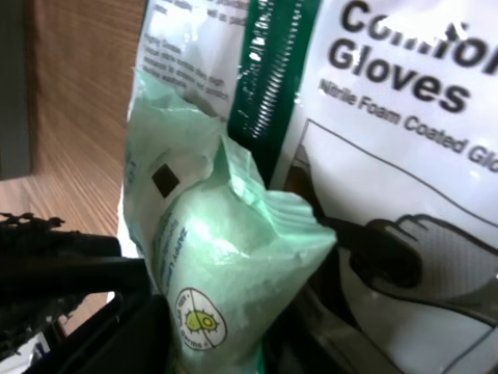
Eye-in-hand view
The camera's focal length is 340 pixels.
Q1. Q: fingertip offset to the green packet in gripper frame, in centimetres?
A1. right: 0.3; up: 3.7; back: 2.0

